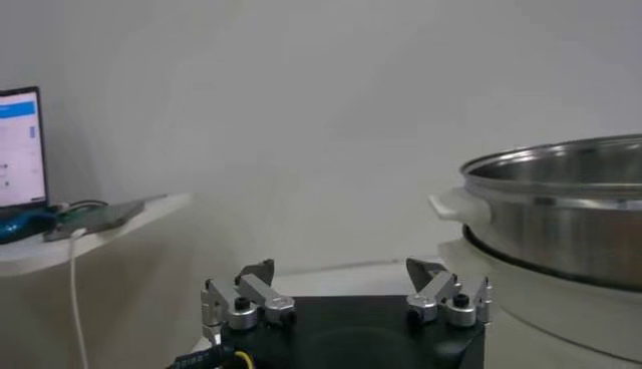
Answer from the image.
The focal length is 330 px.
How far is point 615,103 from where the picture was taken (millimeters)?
593 mm
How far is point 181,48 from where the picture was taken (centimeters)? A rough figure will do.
68 cm
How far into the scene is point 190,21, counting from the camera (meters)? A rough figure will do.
0.67 m
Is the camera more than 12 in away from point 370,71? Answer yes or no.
Yes
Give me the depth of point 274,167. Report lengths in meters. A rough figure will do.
0.70 m
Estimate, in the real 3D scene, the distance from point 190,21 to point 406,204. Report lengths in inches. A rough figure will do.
23 in
